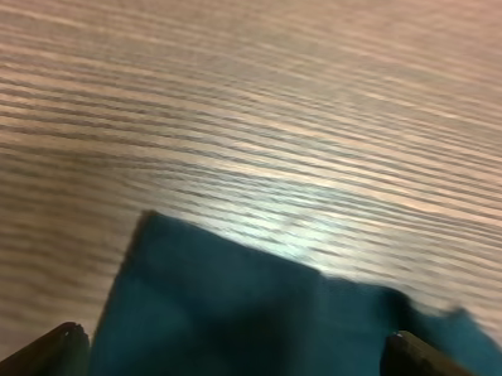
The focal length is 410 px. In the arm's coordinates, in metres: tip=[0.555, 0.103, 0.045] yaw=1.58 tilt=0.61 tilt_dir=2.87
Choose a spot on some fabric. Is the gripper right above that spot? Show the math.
Fabric: pixel (239, 343)
Where the gripper would land: (208, 315)
Offset right in the image ≈ 0.011 m
Offset up in the image ≈ -0.010 m
Image right, in the arm's axes = (cos(yaw), sin(yaw)) = (cos(1.58), sin(1.58)) = (-0.009, 1.000)
Image up, in the arm's axes = (-sin(yaw), cos(yaw)) = (-1.000, -0.009)
Move = offset right × image right + offset up × image up = 0.011 × (-0.009, 1.000) + (-0.010) × (-1.000, -0.009) = (0.010, 0.011) m
Goal = tip + move = (0.555, 0.103) + (0.010, 0.011) = (0.565, 0.114) m
Distance to move = √(0.010² + 0.011²) = 0.015 m
Lined up (within 0.02 m)? 0.015 < 0.02, so yes
